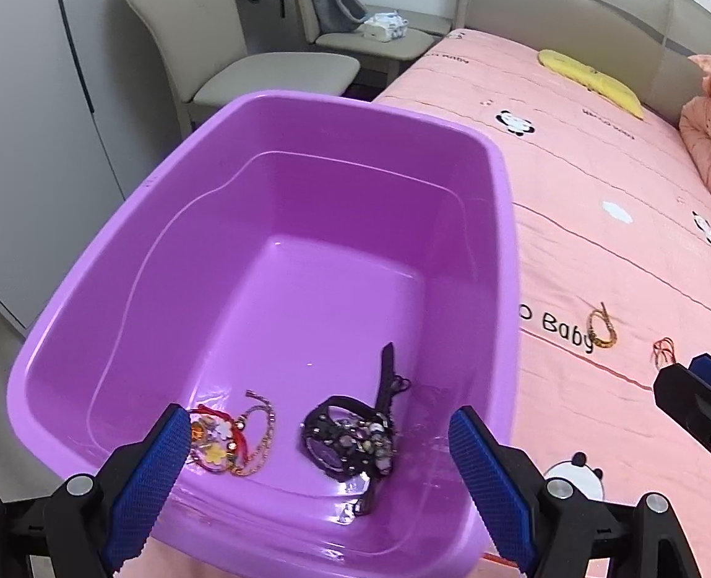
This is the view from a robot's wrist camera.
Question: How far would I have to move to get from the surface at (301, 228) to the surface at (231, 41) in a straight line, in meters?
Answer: It's about 0.886 m.

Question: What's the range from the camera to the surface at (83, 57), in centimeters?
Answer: 65.0 cm, roughly.

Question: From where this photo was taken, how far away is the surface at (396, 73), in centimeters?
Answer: About 114.3 cm.

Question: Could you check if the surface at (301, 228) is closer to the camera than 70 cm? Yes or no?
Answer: yes

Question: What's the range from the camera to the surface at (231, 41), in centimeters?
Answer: It's roughly 92.8 cm from the lens.

